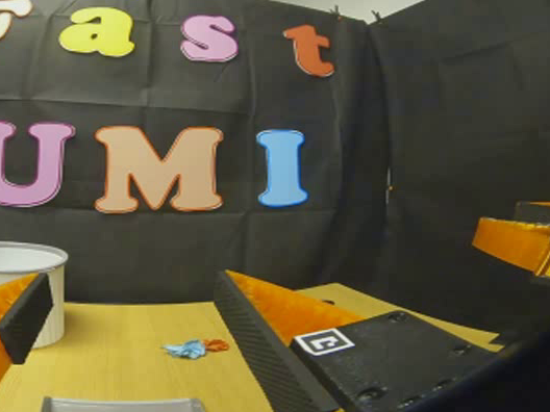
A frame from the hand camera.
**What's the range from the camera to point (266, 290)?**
13.2 centimetres

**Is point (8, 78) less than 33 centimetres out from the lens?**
No

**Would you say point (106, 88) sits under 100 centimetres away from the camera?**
Yes

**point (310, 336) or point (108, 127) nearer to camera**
Point (310, 336)

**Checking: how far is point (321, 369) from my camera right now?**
7.5 centimetres

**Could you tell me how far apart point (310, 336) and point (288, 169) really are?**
70.0 centimetres

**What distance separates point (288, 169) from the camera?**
77.6 centimetres

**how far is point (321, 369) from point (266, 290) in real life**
5.9 centimetres

